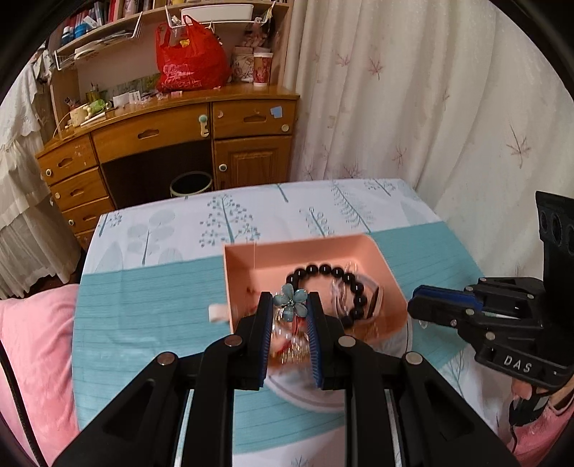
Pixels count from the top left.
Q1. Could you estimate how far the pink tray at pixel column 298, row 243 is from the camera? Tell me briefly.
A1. Around 0.243 m.

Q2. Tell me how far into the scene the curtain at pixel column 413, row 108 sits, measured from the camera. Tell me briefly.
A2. Somewhere near 0.390 m.

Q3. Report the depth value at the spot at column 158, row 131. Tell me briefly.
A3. About 0.636 m.

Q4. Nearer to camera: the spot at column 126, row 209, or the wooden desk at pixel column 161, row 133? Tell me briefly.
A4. The spot at column 126, row 209 is nearer the lens.

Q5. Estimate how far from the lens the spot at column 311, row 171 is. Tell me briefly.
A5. The depth is 0.838 m.

